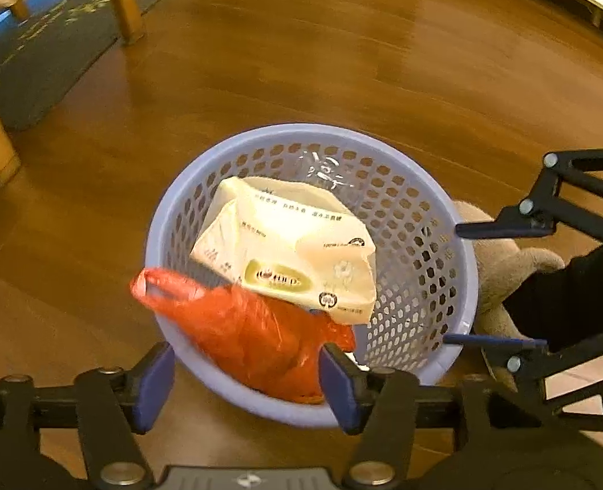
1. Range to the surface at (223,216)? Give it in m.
0.262 m
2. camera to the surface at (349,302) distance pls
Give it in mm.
253 mm
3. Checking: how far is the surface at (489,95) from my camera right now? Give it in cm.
79.1 cm
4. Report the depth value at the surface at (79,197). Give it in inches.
20.9 in
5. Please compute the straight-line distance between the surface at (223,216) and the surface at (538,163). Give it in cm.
68.8 cm
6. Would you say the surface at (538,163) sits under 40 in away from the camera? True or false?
True
